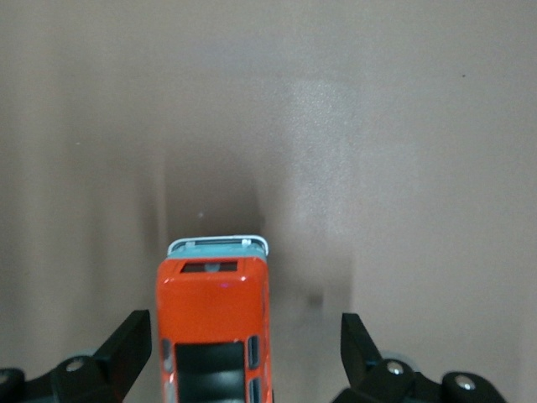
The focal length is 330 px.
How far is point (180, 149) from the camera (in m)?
0.172
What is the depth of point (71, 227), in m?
0.174
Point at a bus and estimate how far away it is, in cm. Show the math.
Position in the image: (213, 315)
Edge pixels: (158, 322), (268, 318)
Size in the image = √((268 − 158)² + (322 − 318)²) = 110 px
Real size ≈ 4.4 cm
Depth = focal length × real size / size in the image = 330 × 4.4 / 110 = 13.2 cm
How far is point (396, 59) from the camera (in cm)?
17.3
